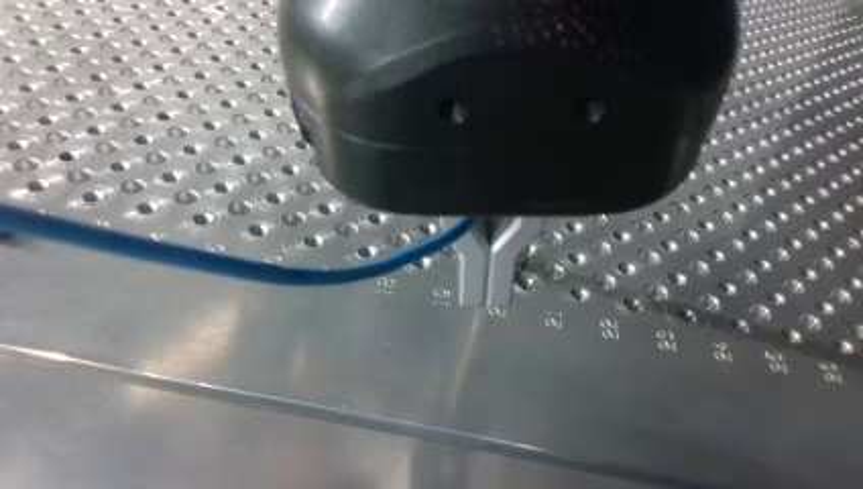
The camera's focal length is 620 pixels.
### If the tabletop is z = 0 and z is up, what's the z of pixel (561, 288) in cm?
about 0.0 cm

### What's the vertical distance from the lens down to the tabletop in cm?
about 15.2 cm

